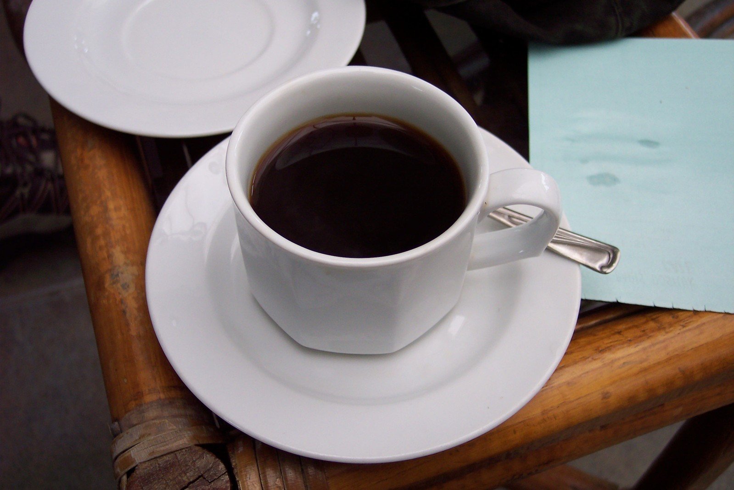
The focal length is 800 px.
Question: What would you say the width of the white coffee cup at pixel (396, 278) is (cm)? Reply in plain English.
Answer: Just about 8.7 cm.

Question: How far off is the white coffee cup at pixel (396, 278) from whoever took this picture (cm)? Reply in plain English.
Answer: Its depth is about 22.8 cm.

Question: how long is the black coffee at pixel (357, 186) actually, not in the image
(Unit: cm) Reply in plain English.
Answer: I'd put the black coffee at pixel (357, 186) at 7.1 cm.

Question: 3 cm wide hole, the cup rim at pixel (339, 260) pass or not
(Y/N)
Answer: N

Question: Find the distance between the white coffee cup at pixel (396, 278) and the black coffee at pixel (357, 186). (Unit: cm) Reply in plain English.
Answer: That's roughly 5.1 cm.

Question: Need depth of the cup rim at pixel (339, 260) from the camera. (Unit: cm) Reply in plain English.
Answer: The camera is 22.0 cm from the cup rim at pixel (339, 260).

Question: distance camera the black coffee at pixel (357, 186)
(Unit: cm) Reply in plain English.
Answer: Roughly 26.8 cm.

